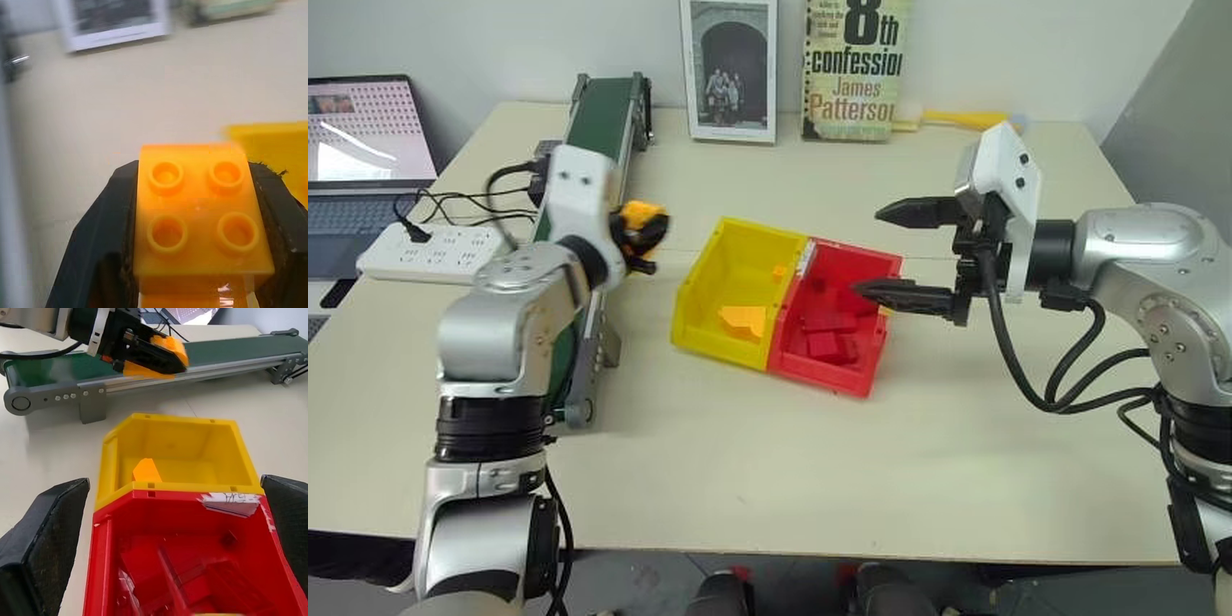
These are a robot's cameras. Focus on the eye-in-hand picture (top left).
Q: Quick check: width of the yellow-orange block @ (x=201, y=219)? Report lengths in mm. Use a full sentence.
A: Width-wise, the yellow-orange block @ (x=201, y=219) comes in at 32 mm.
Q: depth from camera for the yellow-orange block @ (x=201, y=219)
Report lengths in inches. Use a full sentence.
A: The z-distance from the camera to the yellow-orange block @ (x=201, y=219) is 2.7 in.
